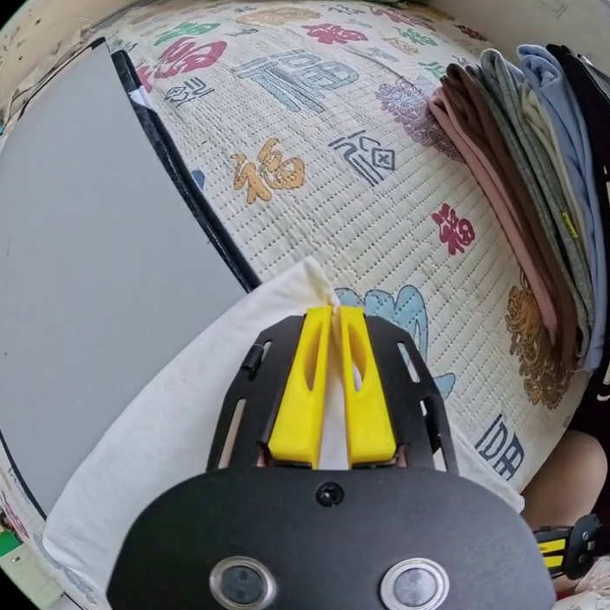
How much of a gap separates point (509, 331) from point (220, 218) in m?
0.422

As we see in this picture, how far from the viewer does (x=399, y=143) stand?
1.034ft

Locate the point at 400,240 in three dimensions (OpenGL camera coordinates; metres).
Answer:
(0.120, 0.083, -0.285)

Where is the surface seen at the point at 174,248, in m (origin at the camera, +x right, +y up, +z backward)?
(-0.146, 0.062, -0.247)

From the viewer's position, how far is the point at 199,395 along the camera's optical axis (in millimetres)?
209

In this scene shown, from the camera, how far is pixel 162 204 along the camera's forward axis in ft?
0.855

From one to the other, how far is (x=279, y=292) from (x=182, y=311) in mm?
101

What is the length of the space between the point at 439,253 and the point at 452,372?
157mm

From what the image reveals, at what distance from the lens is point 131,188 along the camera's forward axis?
0.867 feet

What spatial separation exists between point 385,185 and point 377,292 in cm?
15.4

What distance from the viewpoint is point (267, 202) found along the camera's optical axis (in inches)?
11.18

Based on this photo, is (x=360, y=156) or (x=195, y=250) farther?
(x=360, y=156)

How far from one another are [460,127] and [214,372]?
510mm

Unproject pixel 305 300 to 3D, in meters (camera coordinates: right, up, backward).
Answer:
(0.000, 0.004, -0.238)

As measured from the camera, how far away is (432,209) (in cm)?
29.6

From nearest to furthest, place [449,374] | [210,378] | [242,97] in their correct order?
[210,378]
[449,374]
[242,97]

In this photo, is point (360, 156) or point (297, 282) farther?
point (360, 156)

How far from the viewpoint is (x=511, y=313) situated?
10.81 inches

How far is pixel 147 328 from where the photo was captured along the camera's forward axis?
0.730ft

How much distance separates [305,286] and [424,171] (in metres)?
0.267

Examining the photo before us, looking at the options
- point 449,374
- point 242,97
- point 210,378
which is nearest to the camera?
point 210,378

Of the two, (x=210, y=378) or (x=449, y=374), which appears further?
(x=449, y=374)

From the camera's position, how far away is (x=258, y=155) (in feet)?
0.974
